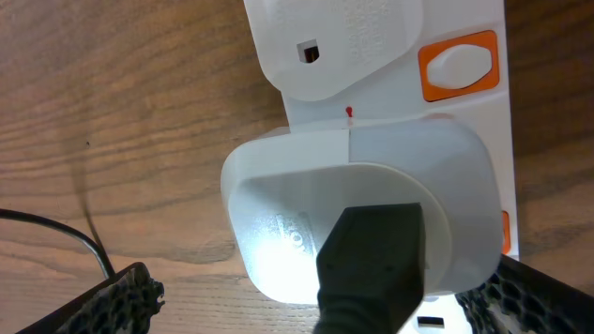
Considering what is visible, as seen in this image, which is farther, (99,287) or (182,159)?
(182,159)

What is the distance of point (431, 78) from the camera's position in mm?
84

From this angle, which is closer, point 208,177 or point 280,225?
point 280,225

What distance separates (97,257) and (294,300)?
170 millimetres

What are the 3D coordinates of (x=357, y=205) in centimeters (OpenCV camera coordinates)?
(1.3, 0.8, 6.7)

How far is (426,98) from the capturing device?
8.6 cm

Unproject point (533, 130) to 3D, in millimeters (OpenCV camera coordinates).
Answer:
(80, -12, 103)

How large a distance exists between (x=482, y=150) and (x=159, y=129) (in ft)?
0.45

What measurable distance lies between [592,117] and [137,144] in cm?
18.6

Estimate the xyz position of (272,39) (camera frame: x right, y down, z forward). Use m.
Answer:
(-0.007, -0.038, 0.090)

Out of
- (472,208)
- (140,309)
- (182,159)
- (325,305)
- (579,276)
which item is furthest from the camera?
(182,159)

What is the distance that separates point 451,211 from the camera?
6.3 cm

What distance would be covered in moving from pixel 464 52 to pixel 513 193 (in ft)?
0.15

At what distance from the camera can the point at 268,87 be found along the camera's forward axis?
0.411 feet

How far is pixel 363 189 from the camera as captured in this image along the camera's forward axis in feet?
0.21

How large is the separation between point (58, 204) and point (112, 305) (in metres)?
0.16

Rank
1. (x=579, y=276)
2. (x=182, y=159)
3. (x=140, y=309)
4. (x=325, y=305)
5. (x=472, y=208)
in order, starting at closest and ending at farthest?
(x=325, y=305), (x=472, y=208), (x=140, y=309), (x=579, y=276), (x=182, y=159)

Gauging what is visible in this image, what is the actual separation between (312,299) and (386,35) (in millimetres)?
74

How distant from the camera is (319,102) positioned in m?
0.10

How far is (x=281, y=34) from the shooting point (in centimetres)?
8.9

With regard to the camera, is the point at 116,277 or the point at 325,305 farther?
the point at 116,277

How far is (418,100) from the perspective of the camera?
0.285 ft

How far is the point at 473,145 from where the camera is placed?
65 millimetres
